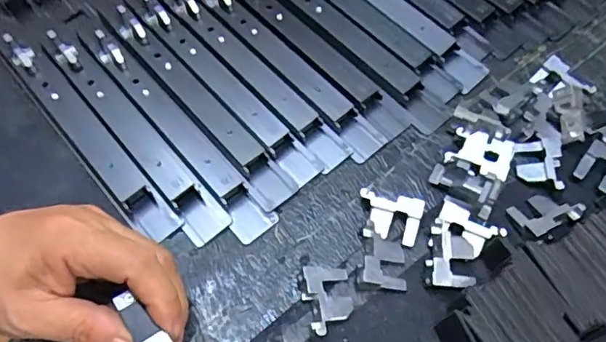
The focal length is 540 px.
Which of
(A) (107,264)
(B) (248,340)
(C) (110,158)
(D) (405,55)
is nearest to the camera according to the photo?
(A) (107,264)

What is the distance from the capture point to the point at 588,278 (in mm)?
276

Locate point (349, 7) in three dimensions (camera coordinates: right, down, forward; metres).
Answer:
(0.033, -0.116, 0.383)

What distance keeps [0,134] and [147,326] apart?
17.6 cm

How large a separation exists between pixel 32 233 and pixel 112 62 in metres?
0.148

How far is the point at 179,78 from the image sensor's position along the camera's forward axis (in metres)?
0.351

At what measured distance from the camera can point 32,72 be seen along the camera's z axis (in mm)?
348

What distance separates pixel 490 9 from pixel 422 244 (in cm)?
18.6

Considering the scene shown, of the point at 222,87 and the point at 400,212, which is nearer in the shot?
the point at 400,212

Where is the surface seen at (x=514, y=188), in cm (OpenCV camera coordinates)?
(12.7, 1.1, 32.5)

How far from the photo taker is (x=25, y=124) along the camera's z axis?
0.339 m

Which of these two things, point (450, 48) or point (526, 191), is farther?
point (450, 48)

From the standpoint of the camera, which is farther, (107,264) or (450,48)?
(450,48)

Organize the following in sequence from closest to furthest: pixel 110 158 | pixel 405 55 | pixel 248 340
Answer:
pixel 248 340, pixel 110 158, pixel 405 55

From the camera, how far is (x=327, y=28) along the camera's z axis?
1.215ft

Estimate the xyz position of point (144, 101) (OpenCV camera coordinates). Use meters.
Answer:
(-0.100, -0.044, 0.340)

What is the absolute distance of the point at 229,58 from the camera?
14.17 inches

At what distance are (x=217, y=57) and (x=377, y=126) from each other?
0.116 m

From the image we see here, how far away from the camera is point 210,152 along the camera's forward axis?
32.4cm

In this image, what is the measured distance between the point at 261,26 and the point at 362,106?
94 mm

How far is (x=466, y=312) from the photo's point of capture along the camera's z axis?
268 mm

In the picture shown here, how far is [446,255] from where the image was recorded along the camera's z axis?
0.935ft

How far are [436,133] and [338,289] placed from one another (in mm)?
122
